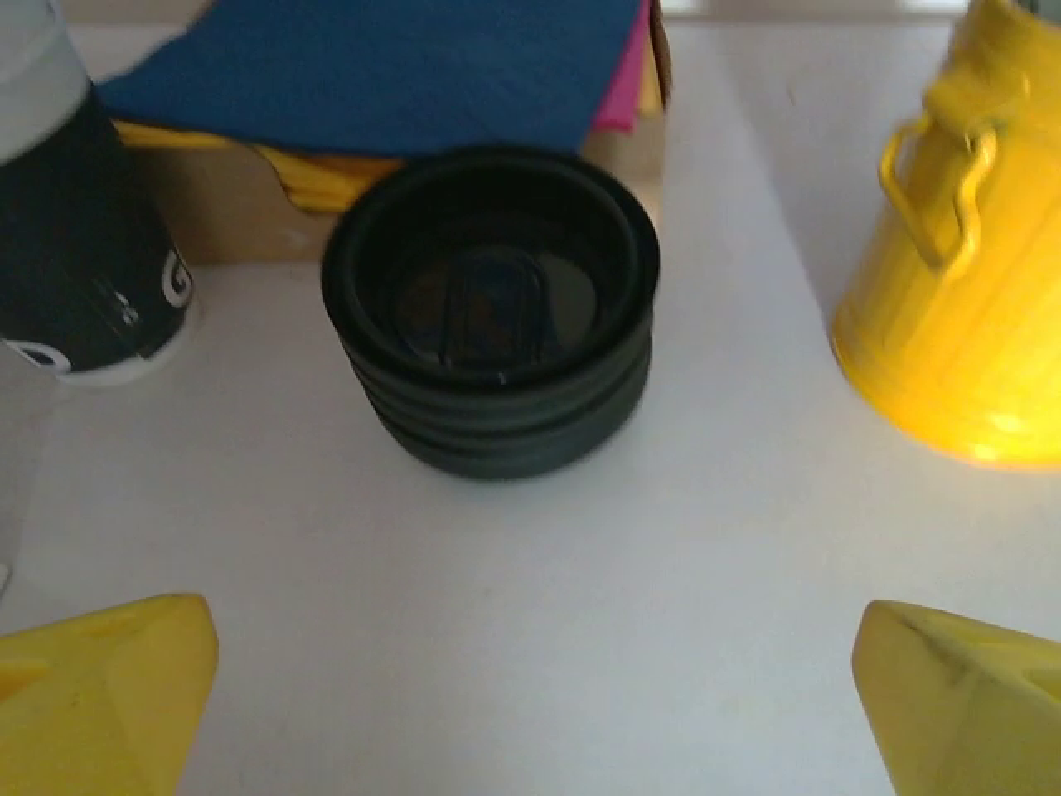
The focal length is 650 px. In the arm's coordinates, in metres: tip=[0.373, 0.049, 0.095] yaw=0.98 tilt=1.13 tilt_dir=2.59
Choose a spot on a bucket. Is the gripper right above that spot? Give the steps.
Bucket: at (954, 282)
Going straight down, the gripper lands at: (559, 741)
Offset right in the picture ≈ 0.103 m
Offset up in the picture ≈ 0.093 m
Picture right, in the arm's axes = (cos(yaw), sin(yaw)) = (cos(0.98), sin(0.98)) = (0.557, 0.830)
Picture up, in the arm's axes = (-sin(yaw), cos(yaw)) = (-0.830, 0.557)
Move = offset right × picture right + offset up × picture up = 0.103 × (0.557, 0.830) + 0.093 × (-0.830, 0.557) = (-0.020, 0.137) m
Target = tip + move = (0.373, 0.049) + (-0.020, 0.137) = (0.353, 0.186) m
Distance to move = √((-0.020)² + 0.137²) = 0.138 m
Lined up (within 0.02 m)? 0.138 ≥ 0.02, so no
